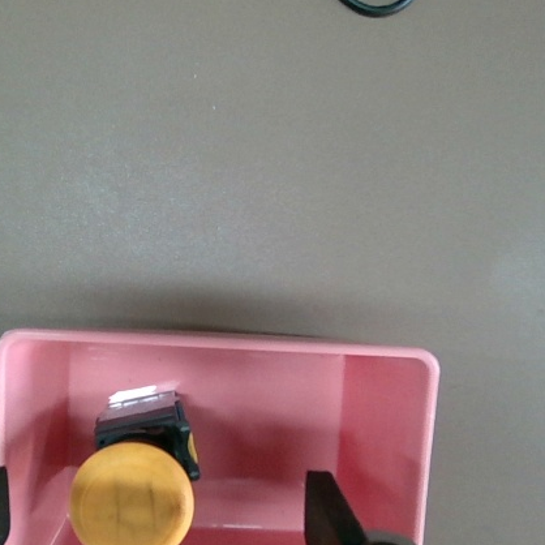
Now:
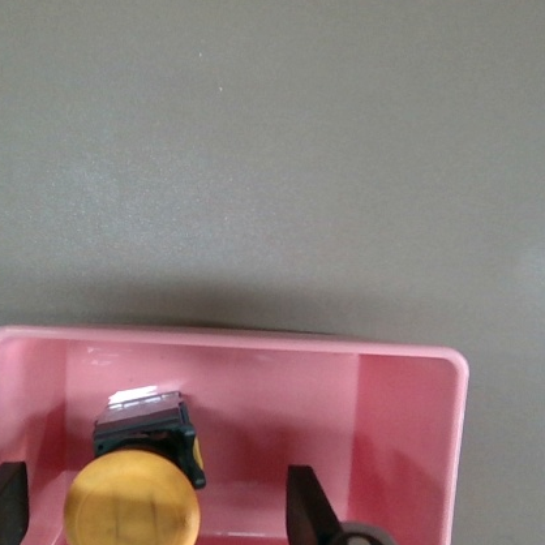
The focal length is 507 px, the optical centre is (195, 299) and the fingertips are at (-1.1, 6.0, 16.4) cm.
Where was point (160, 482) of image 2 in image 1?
[158, 471]
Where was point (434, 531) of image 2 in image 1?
[410, 519]
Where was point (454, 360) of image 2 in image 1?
[426, 360]
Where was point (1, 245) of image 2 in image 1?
[8, 254]
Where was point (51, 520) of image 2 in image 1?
[55, 512]
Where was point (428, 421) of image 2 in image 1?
[404, 418]
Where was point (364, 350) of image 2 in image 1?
[348, 351]
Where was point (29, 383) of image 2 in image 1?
[35, 383]
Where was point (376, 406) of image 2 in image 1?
[359, 403]
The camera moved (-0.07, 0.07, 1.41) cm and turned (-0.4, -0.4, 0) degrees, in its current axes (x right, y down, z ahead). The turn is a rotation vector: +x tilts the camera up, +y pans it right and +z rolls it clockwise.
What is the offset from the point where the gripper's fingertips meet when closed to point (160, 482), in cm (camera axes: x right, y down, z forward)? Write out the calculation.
Match in image 1: (158, 471)
Lens distortion: small
With the camera's turn undone = (158, 471) rotated by (0.4, 0.4, 0) degrees = (162, 467)
Shift in y = 467 - 482 = -15 px
Pixels from centre = 467 - 299 = 168 px
Depth = (focal length × move down - pixels from centre × move ahead) / shift = (507 × 0.07 - 168 × 1.41) / (-15) = (35.49 - 236.88) / (-15) = -201.39 / (-15) = 13.4 cm
Right of the camera = (x - centre x) × depth / focal length = (160 - 195) × 13.4 / 507 = -0.9 cm
Down from the camera = (y - centre y) × depth / focal length = (482 - 299) × 13.4 / 507 = 4.8 cm
From the fingertips = (right, down, depth) - fingertips = (-0.9, 4.8, 13.4) - (-1.1, 6.0, 16.4) = (0.2, -1.2, -3.0) cm
Would the fingertips close on that exact spot? maybe
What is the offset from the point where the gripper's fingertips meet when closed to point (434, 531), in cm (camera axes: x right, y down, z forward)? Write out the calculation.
Match in image 1: (410, 519)
Lens distortion: small, but there's too little parallax to triangulate reliably
Estimated depth ≈ 15.8 cm
Right of the camera ≈ 7.6 cm
Down from the camera ≈ 7.3 cm
From the fingertips = (right, down, depth) - fingertips = (7.6, 7.3, 15.8) - (-1.1, 6.0, 16.4) = (8.7, 1.3, -0.6) cm
Would the fingertips close on that exact spot? no
